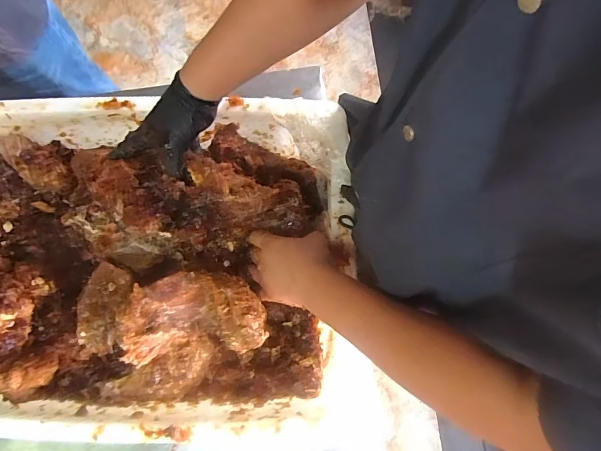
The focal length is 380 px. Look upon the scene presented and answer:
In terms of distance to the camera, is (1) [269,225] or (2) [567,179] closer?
(2) [567,179]

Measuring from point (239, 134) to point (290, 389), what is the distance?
393mm

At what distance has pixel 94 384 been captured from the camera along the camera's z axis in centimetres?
53.0

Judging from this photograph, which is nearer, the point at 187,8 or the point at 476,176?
the point at 476,176

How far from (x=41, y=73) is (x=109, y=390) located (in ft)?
2.359

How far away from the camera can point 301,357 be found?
0.565 metres

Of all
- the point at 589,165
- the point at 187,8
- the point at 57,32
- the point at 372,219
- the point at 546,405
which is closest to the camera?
the point at 589,165

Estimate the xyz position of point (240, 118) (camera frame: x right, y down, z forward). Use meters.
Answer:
(-0.090, -0.159, 0.580)

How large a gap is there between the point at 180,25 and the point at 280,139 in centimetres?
138.9

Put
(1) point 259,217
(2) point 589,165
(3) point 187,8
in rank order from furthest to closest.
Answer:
(3) point 187,8 → (1) point 259,217 → (2) point 589,165

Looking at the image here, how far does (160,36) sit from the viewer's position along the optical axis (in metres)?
1.687

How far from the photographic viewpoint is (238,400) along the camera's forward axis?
0.553 m

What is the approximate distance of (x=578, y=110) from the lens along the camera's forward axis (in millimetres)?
185

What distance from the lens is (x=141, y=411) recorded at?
20.06 inches

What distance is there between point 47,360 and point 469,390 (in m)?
0.534

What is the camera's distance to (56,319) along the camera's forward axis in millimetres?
554

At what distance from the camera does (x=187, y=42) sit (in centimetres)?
168.9

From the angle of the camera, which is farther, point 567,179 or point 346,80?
point 346,80

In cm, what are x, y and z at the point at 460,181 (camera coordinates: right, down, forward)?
(11.6, -3.2, 28.6)

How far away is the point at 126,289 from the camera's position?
526 millimetres

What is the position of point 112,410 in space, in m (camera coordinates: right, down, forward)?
(-0.261, 0.256, 0.511)

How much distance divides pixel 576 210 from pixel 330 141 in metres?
0.375

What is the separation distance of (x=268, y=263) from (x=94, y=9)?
1746 millimetres
